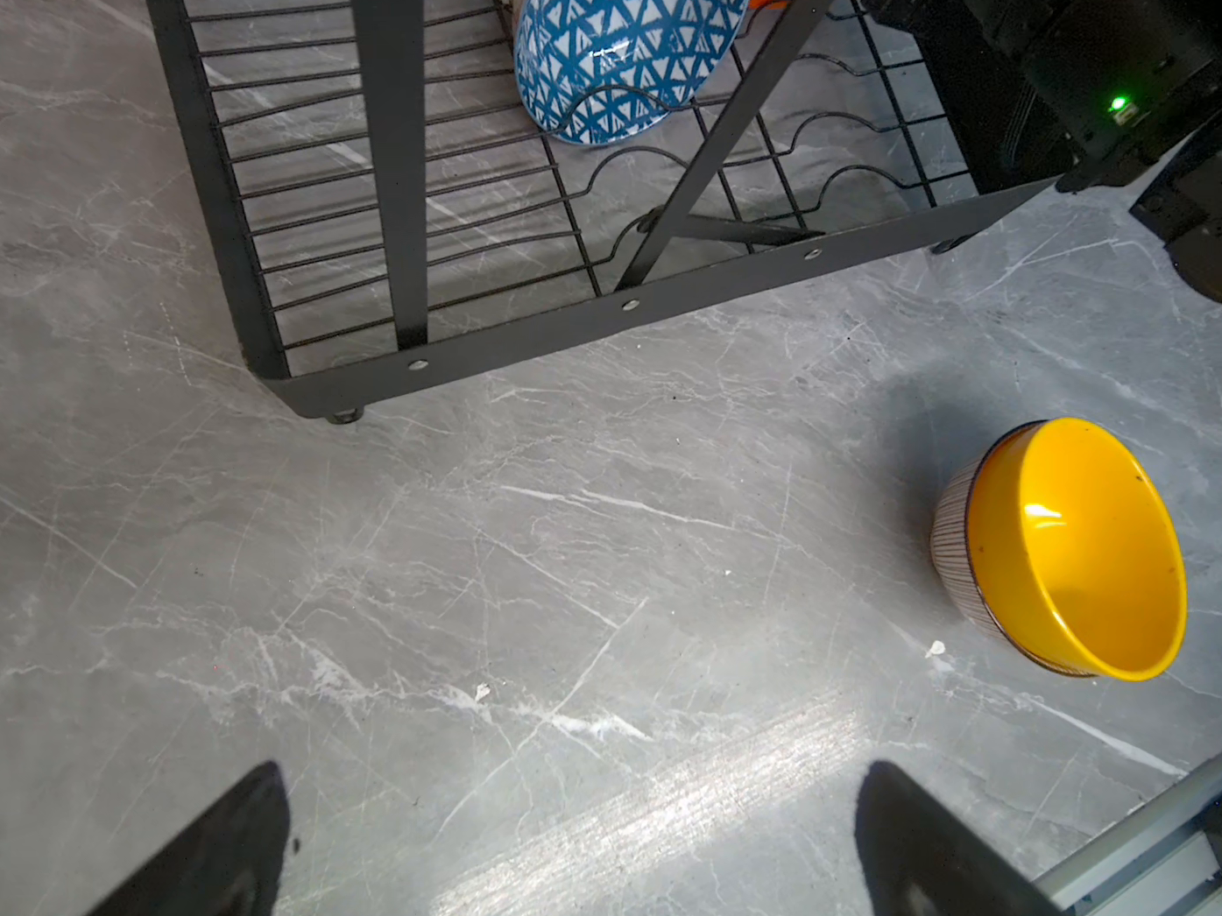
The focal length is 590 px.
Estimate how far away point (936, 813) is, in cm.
8.2
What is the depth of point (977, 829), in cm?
30.7
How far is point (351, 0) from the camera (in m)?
0.093
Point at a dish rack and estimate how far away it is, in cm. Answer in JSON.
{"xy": [407, 269], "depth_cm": 17.5}
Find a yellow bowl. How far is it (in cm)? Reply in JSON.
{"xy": [1073, 550], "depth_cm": 30.6}
